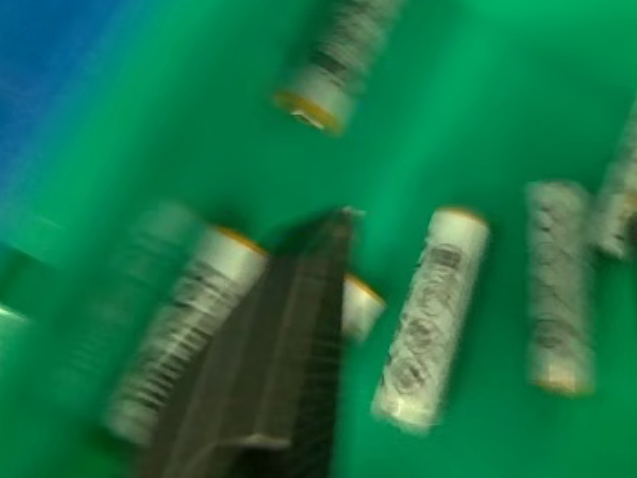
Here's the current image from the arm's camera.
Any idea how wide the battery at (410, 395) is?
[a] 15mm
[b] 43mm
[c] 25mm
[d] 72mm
[a] 15mm

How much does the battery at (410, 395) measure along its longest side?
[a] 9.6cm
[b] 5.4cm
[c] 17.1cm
[b] 5.4cm

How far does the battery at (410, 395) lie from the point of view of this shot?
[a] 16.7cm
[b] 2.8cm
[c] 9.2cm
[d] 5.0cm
[a] 16.7cm

